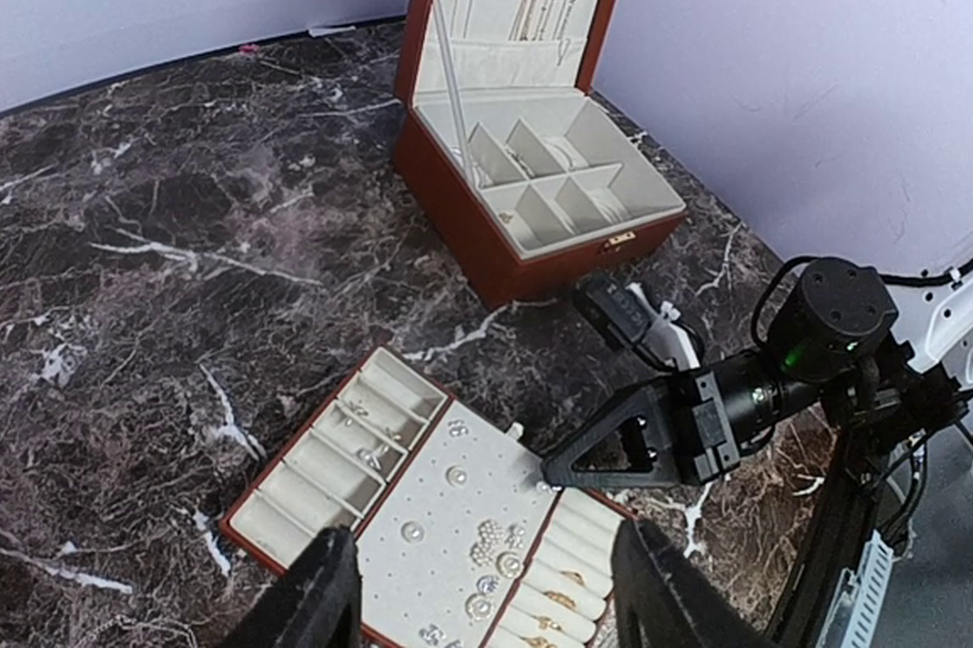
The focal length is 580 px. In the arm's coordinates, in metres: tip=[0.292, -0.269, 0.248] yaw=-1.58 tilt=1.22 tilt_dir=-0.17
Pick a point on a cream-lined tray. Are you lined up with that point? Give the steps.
Cream-lined tray: at (476, 555)
Spot straight below the gripper: (314, 638)
Offset right in the image ≈ 0.083 m
Offset up in the image ≈ 0.054 m
Image right, in the arm's axes = (cos(yaw), sin(yaw)) = (cos(-1.58), sin(-1.58)) = (-0.009, -1.000)
Image up, in the arm's axes = (-sin(yaw), cos(yaw)) = (1.000, -0.009)
Move = offset right · image right + offset up · image up = 0.083 · (-0.009, -1.000) + 0.054 · (1.000, -0.009) = (0.053, -0.083) m
Goal = tip + move = (0.292, -0.269) + (0.053, -0.083) = (0.345, -0.352) m
Distance to move = √(0.053² + (-0.083)²) = 0.098 m
Lined up (within 0.02 m)? 0.098 ≥ 0.02, so no
